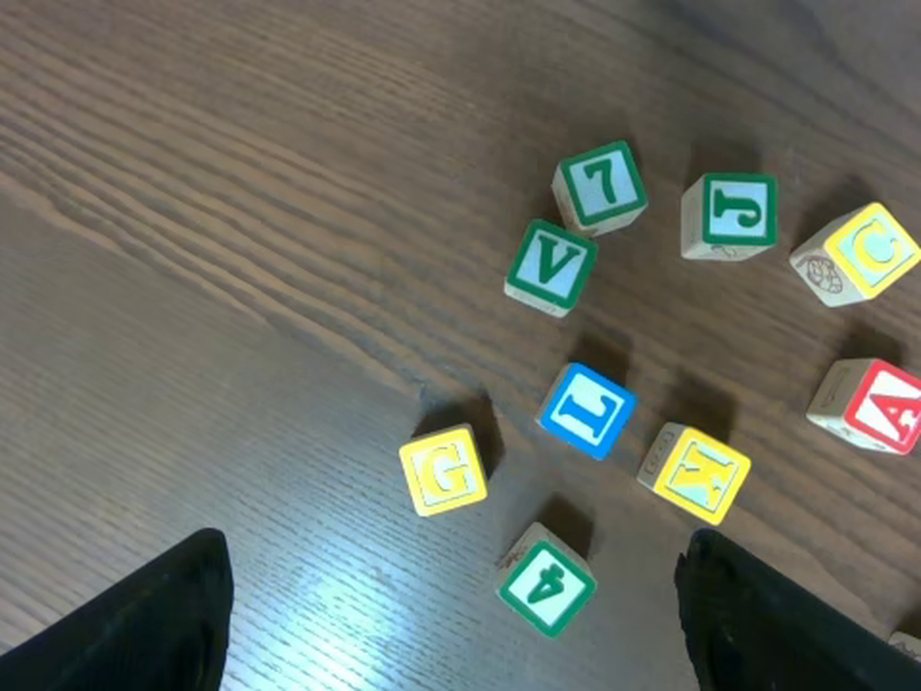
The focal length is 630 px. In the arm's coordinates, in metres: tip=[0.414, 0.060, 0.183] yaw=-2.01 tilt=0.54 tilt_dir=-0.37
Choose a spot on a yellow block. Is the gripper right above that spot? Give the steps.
Yellow block: at (442, 469)
Spot straight below the gripper: (460, 462)
Offset right in the picture ≈ -0.007 m
Offset up in the picture ≈ -0.003 m
Picture right, in the arm's axes = (cos(yaw), sin(yaw)) = (cos(-2.01), sin(-2.01)) = (-0.425, -0.905)
Picture up, in the arm's axes = (-sin(yaw), cos(yaw)) = (0.905, -0.425)
Move = offset right × picture right + offset up × picture up = -0.007 × (-0.425, -0.905) + (-0.003) × (0.905, -0.425) = (0.000, 0.008) m
New position = tip + move = (0.414, 0.060) + (0.000, 0.008) = (0.414, 0.068) m
Distance to move = √(0.000² + 0.008²) = 0.008 m
Lined up (within 0.02 m)? 0.008 < 0.02, so yes
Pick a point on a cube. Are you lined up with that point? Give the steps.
Cube: at (595, 183)
Spot straight below the gripper: (460, 462)
Offset right in the picture ≈ 0.055 m
Offset up in the picture ≈ 0.115 m
Picture right, in the arm's axes = (cos(yaw), sin(yaw)) = (cos(-2.01), sin(-2.01)) = (-0.425, -0.905)
Picture up, in the arm's axes = (-sin(yaw), cos(yaw)) = (0.905, -0.425)
Move = offset right × picture right + offset up × picture up = 0.055 × (-0.425, -0.905) + 0.115 × (0.905, -0.425) = (0.081, -0.099) m
New position = tip + move = (0.414, 0.060) + (0.081, -0.099) = (0.495, -0.039) m
Distance to move = √(0.081² + (-0.099)²) = 0.128 m
Lined up (within 0.02 m)? 0.128 ≥ 0.02, so no
